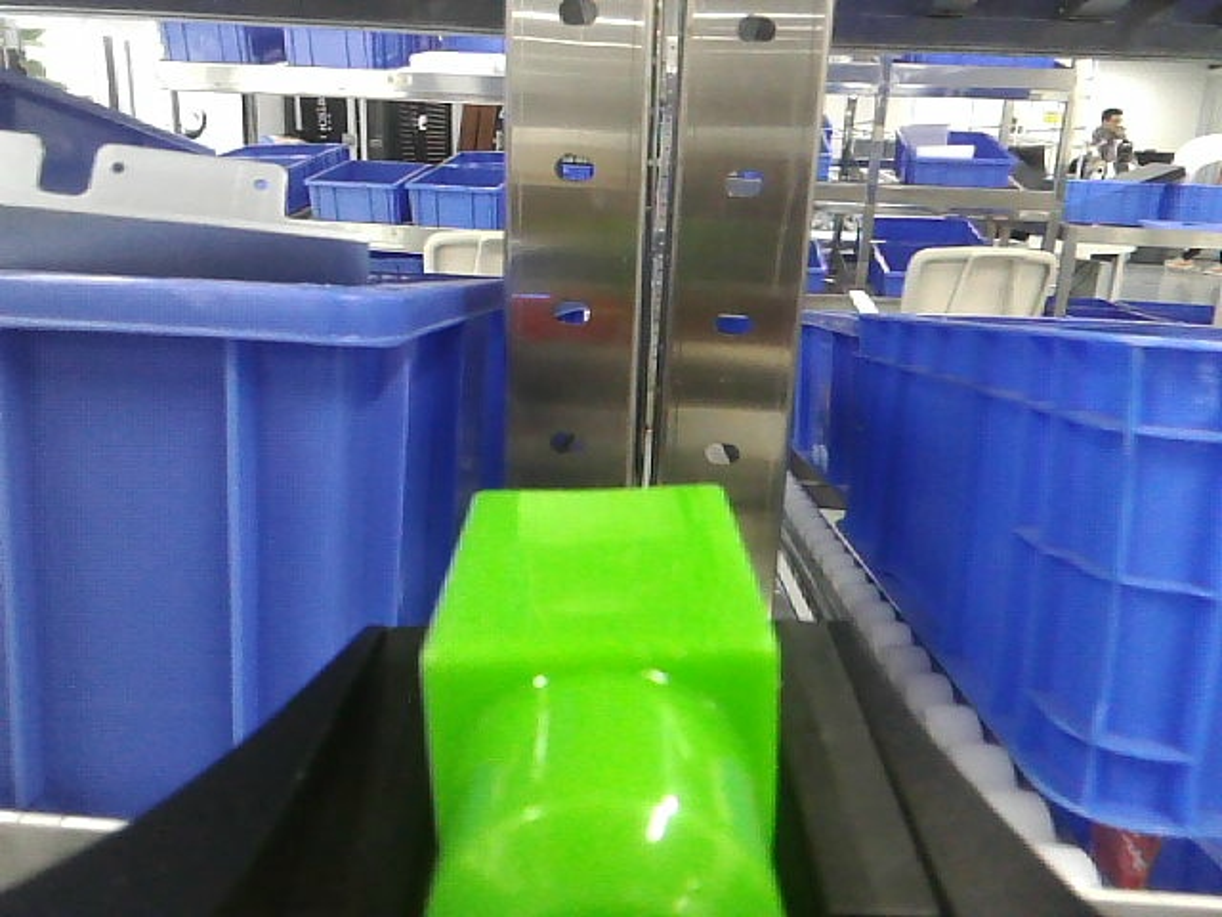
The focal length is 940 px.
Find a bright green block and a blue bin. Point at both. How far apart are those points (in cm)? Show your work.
Bright green block: pixel (604, 677), depth: about 8.4 cm
Blue bin: pixel (243, 463), depth: about 25.1 cm
Difference across the image: about 9.4 cm
Depth difference = 25.1 - 8.4 = 16.7 cm
Straight-line distance = sqrt(difference across the image^2 + depth difference^2) = sqrt(9.4^2 + 16.7^2) = 19.2 cm
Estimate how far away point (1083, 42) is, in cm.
100.9
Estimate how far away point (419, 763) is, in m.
0.092
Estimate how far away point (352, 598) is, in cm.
27.4
